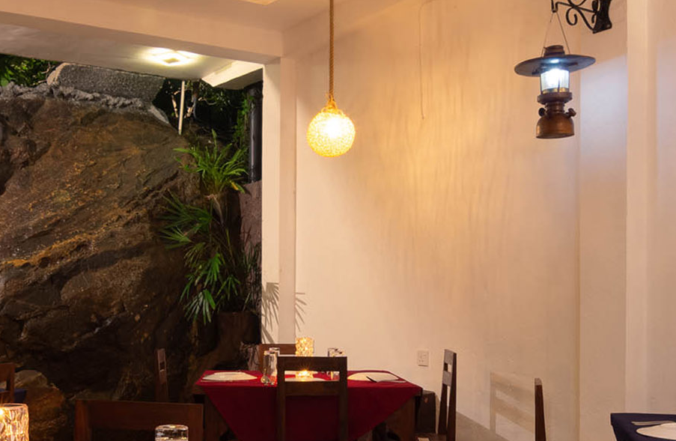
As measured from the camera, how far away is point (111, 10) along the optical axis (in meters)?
5.96

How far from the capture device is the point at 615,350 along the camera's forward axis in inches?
163

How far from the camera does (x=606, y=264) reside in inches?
167

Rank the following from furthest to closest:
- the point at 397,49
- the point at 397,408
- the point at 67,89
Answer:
the point at 67,89, the point at 397,49, the point at 397,408

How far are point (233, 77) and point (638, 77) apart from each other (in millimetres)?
4464

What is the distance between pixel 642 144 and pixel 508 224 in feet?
3.17

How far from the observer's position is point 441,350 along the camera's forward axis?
539 cm

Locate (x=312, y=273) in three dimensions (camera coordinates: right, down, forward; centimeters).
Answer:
(-21, 42, 653)

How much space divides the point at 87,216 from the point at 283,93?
184 centimetres

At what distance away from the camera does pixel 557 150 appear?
4.75m

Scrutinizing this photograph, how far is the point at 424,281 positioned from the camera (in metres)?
5.56

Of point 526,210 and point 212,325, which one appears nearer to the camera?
point 526,210

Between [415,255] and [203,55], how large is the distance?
8.99 feet

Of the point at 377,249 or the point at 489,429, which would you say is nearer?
the point at 489,429

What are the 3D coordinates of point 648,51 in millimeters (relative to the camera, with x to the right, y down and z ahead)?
(1485, -801, 4333)

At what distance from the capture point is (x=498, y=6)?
5175 mm

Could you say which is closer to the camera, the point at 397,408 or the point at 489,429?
the point at 397,408

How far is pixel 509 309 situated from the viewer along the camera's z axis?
16.3 ft

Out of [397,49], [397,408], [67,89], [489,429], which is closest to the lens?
[397,408]

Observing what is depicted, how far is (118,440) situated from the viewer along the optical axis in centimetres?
625

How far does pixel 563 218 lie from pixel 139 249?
341cm

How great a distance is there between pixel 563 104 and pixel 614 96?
0.35 metres

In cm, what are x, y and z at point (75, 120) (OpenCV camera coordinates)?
(-226, -85, 710)
